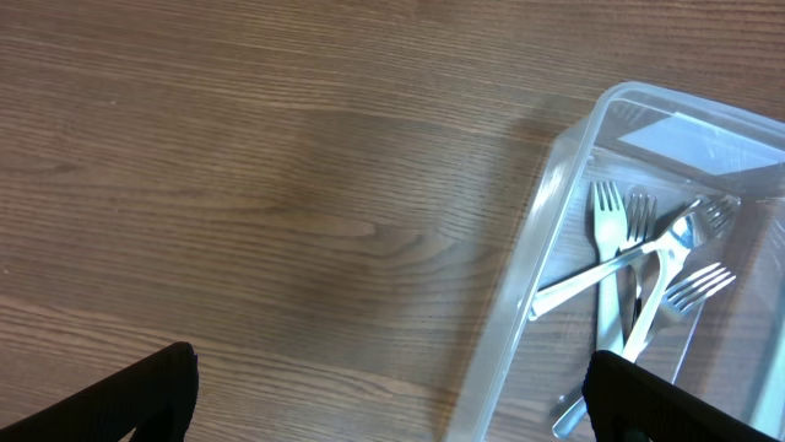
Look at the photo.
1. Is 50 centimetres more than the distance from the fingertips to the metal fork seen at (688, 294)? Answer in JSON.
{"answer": true}
